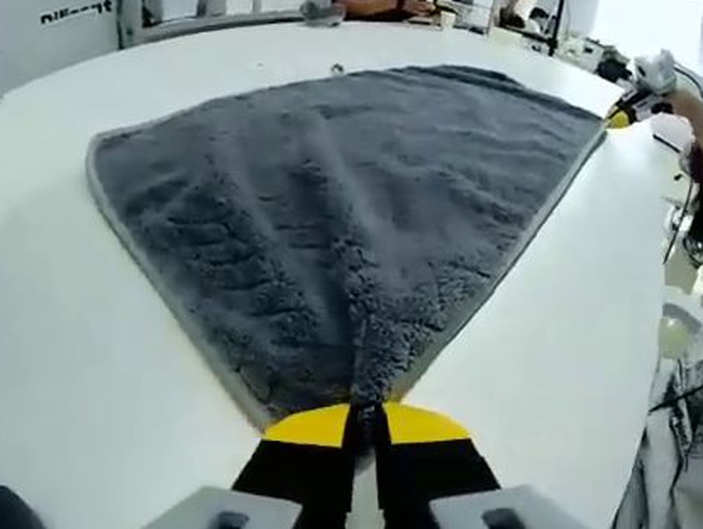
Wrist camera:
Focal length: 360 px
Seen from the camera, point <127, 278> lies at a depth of 160 mm.
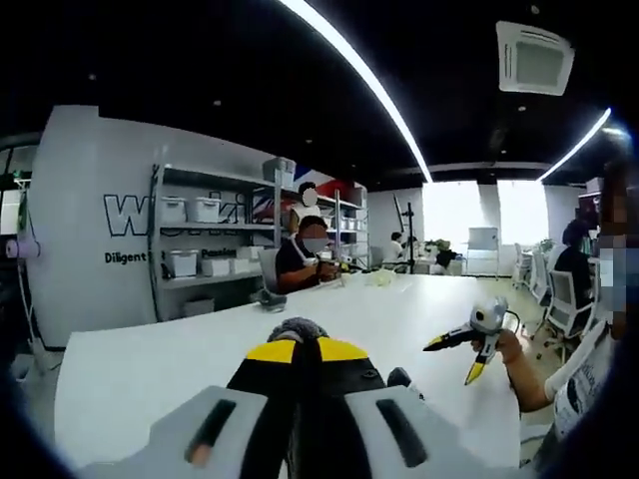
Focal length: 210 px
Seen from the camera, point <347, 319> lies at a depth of 774 mm.
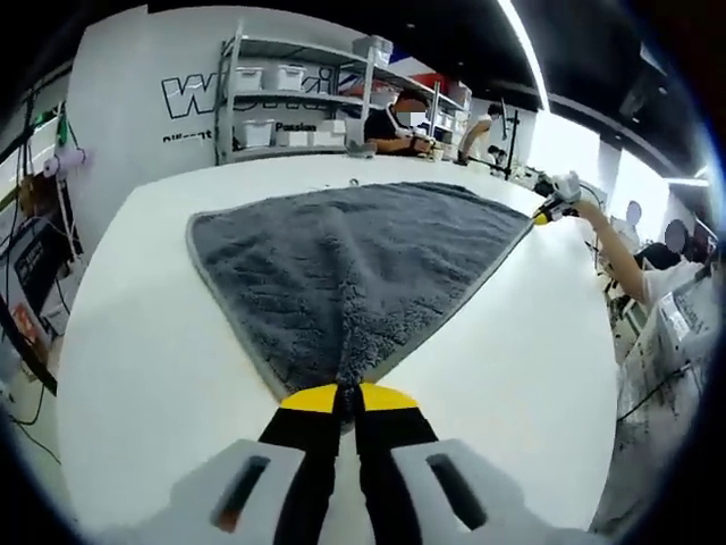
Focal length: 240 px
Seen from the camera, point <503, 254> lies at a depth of 292 mm.
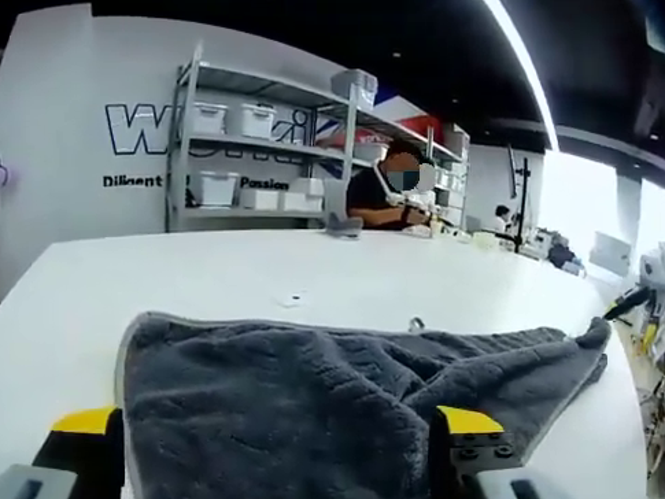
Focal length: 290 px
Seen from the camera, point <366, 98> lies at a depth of 2780 mm.
